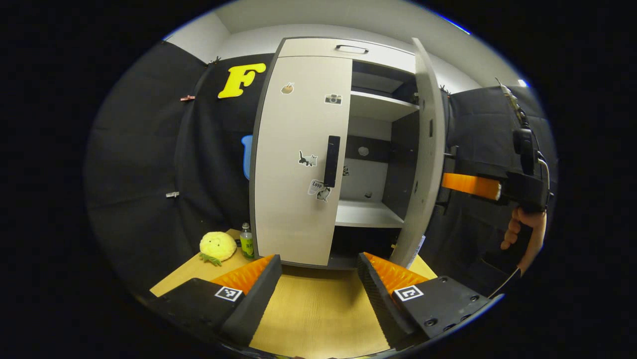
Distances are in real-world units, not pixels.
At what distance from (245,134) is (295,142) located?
0.505 metres

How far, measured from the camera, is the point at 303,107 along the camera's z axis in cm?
39.4

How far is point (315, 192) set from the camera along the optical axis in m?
0.441

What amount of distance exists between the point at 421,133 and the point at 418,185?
0.179 meters

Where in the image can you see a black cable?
[545, 174]

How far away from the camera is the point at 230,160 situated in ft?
2.576

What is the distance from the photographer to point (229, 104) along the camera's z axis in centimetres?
71.3

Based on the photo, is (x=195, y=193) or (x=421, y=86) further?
(x=195, y=193)

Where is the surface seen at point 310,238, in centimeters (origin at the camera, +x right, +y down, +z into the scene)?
(-2.3, 20.1, 47.7)

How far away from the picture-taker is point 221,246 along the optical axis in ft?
1.859

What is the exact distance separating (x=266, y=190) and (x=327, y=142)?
0.747 feet

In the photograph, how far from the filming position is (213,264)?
1.661ft

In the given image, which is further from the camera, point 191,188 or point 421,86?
point 191,188

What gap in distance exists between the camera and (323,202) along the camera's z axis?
1.465 feet

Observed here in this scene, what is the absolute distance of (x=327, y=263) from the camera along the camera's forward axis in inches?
19.58

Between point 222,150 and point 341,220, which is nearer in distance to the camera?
point 341,220

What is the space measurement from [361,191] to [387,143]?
11.74 inches

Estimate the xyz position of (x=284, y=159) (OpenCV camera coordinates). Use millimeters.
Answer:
(-91, -71, 423)
